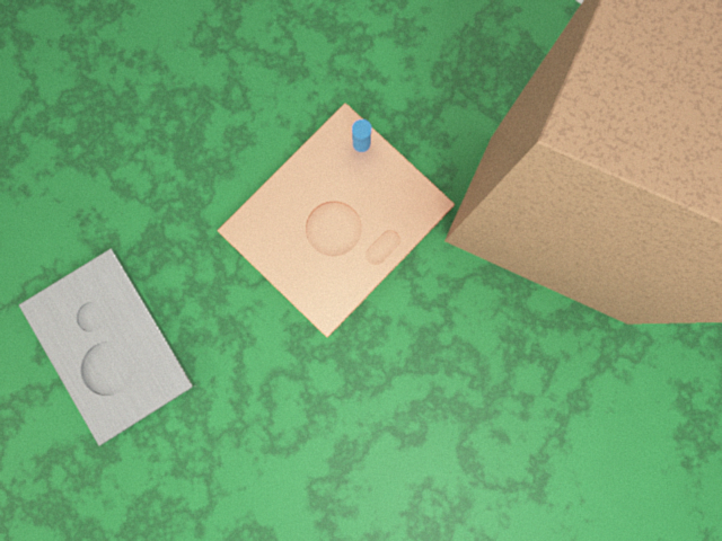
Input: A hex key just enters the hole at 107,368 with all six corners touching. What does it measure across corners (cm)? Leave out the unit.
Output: 4
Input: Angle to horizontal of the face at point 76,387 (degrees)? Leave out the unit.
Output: 0
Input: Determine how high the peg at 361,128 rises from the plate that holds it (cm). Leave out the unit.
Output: 3
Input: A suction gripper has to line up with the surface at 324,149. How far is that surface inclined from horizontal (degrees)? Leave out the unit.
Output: 0
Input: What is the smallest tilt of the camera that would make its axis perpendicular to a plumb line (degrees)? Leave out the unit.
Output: 84
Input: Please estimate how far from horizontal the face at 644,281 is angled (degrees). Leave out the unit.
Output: 90
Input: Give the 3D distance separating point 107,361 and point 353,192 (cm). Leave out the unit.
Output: 23
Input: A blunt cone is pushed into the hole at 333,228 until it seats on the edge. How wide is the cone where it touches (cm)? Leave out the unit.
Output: 4
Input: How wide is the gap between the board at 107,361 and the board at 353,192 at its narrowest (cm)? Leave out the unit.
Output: 8
